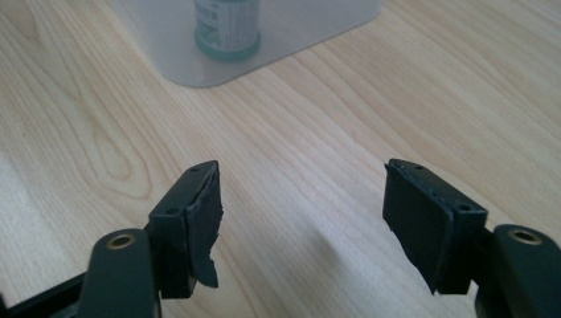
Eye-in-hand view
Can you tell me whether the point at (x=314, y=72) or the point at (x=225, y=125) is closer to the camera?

The point at (x=225, y=125)

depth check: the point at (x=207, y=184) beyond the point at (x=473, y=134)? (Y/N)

N

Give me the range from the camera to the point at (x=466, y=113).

178mm

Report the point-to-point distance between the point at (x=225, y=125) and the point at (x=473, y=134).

145mm

